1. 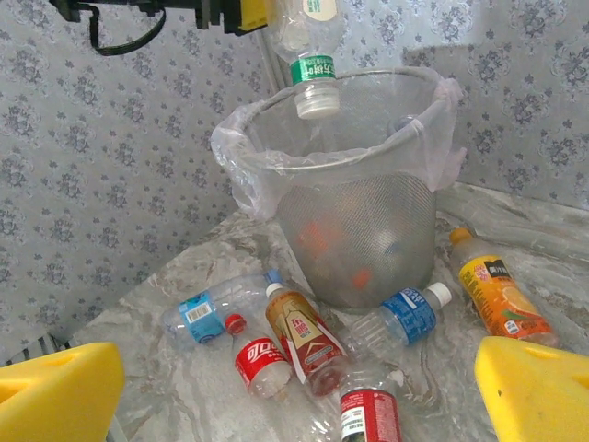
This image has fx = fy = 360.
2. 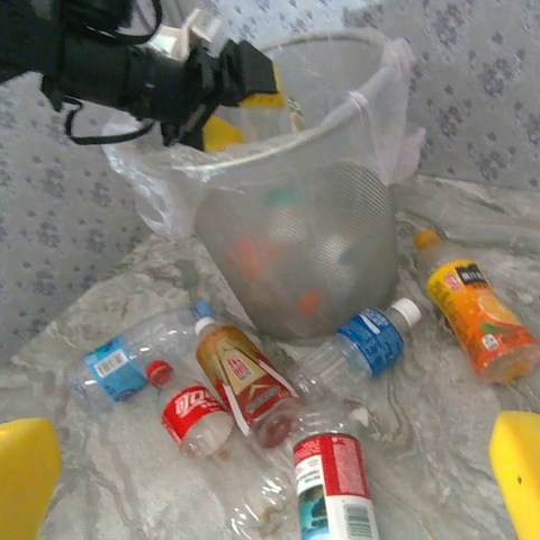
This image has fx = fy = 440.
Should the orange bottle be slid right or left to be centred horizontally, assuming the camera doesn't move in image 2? Left.
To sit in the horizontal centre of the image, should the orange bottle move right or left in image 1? Left.
